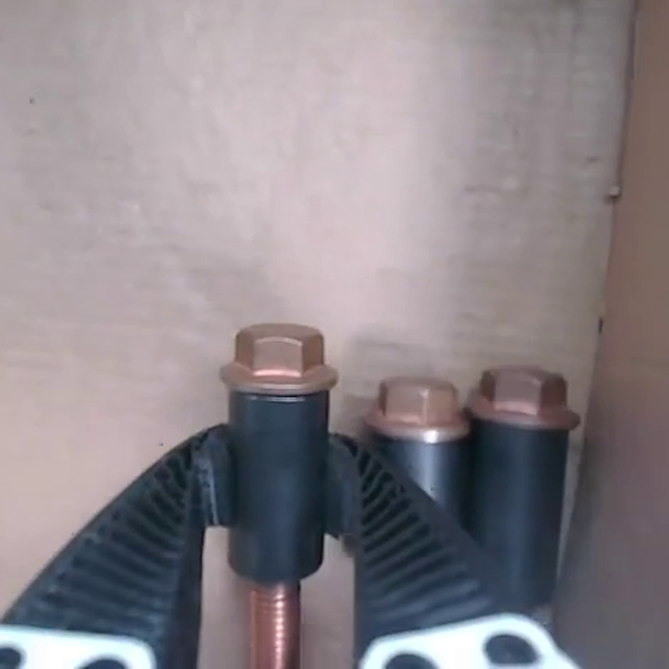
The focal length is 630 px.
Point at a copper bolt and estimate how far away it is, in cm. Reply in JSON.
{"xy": [513, 396], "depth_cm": 12.4}
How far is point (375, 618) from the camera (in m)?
0.083
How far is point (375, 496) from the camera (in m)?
0.106
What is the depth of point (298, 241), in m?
0.144
